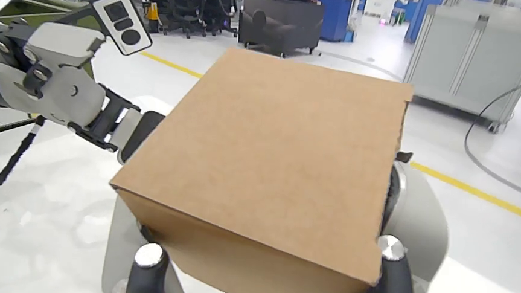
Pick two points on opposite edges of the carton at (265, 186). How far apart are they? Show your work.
Actual span ≈ 7.5 cm
Edges: (131, 158), (382, 212)
Apparent span = √((382 - 131)² + (212 - 158)²) = 257 px
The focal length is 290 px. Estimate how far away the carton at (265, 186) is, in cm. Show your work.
Distance from the camera = focal length · actual span / apparent span = 290 · 7.5 / 257 = 8.5 cm
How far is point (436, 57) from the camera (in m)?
2.652
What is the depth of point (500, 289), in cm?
32.5
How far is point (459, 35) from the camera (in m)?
2.453
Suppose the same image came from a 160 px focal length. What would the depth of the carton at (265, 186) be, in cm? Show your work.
Distance from the camera = focal length · actual span / apparent span = 160 · 7.5 / 257 = 4.7 cm
